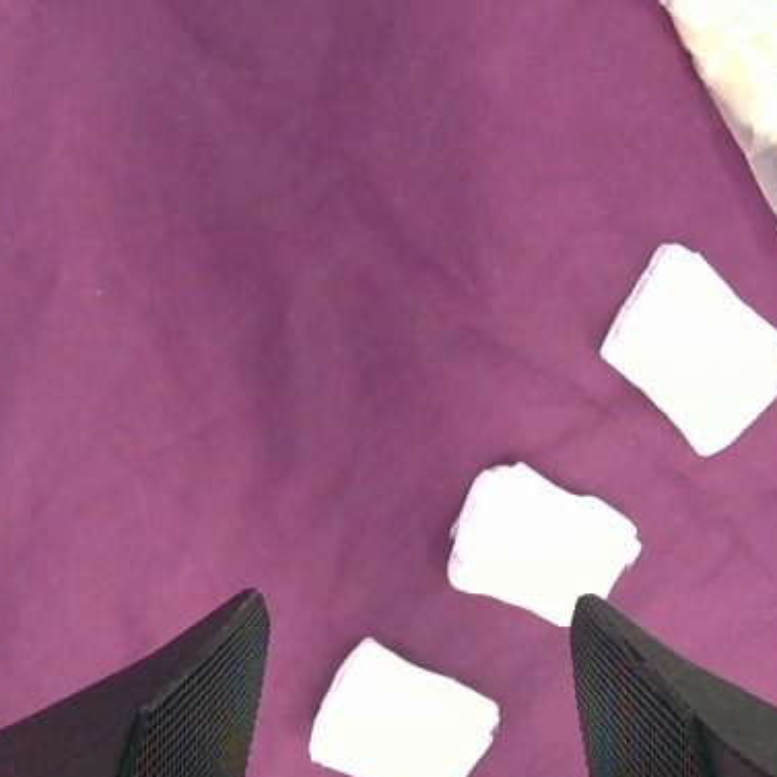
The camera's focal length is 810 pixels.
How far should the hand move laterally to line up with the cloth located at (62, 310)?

Left 119 mm

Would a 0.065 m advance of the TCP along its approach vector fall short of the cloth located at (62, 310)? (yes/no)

Yes

